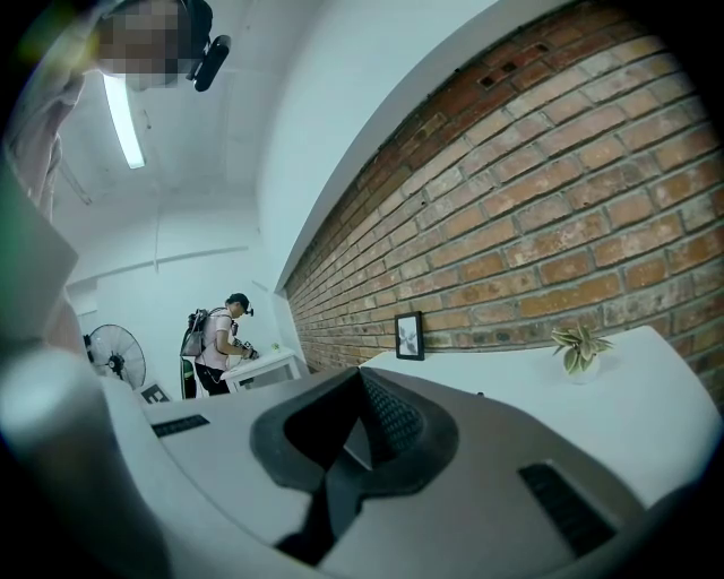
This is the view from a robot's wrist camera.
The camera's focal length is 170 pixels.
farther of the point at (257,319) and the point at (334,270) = the point at (257,319)
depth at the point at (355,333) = 87 cm
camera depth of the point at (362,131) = 39 cm
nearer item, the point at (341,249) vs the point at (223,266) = the point at (341,249)
